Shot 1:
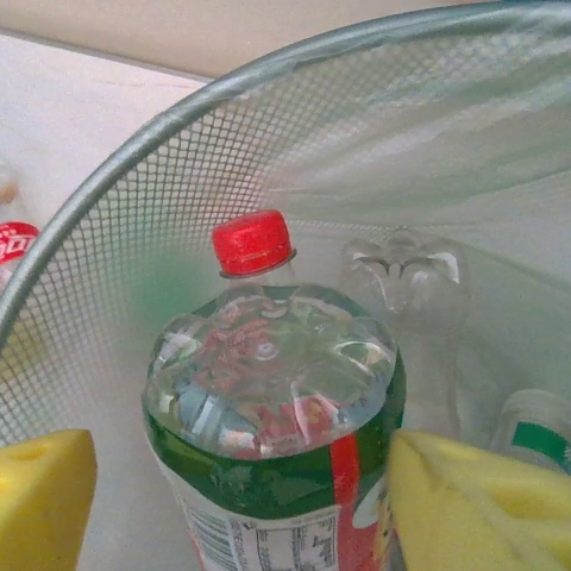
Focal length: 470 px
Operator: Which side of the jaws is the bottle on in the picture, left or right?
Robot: left
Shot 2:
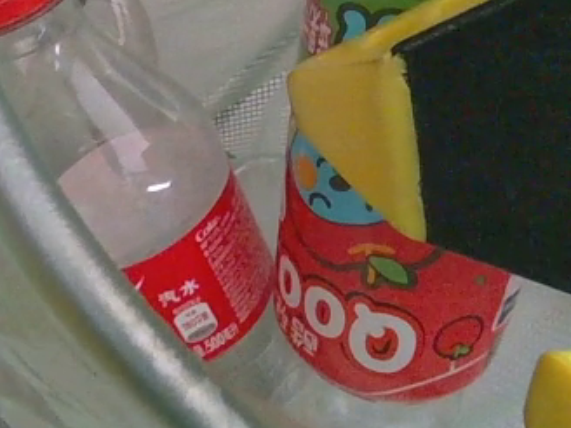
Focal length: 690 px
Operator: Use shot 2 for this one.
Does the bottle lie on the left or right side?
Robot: left
